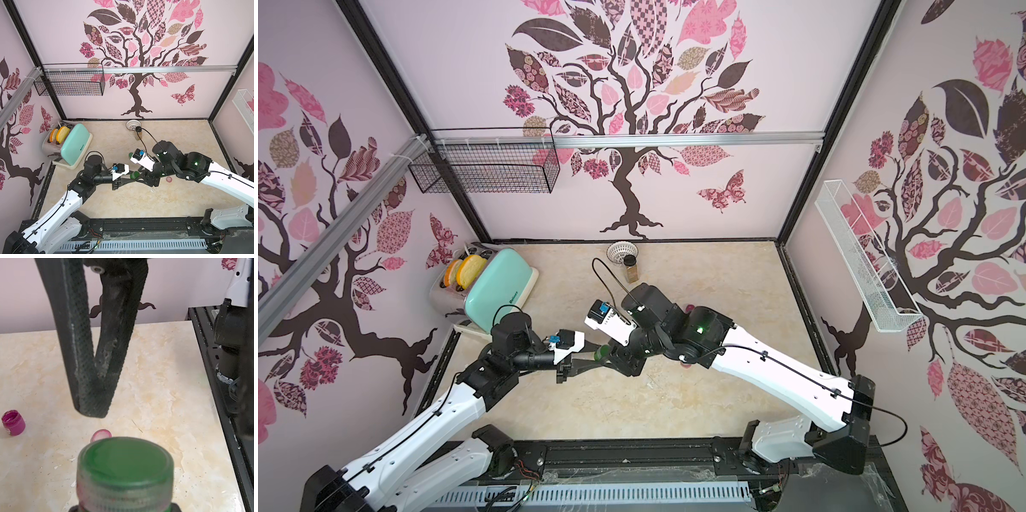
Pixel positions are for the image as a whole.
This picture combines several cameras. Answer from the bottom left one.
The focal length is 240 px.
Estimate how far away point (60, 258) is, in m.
0.069
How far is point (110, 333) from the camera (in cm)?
10.0
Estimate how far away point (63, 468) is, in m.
0.376
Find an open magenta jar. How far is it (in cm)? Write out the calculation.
Position in the image: (14, 422)
Opposite edges: (6, 412), (20, 434)
Apparent span = sqrt((20 - 6)**2 + (434 - 412)**2) = 26 px
Real span ~ 4.6 cm
Depth = focal length * real span / apparent span = 240 * 4.6 / 26 = 42.5 cm
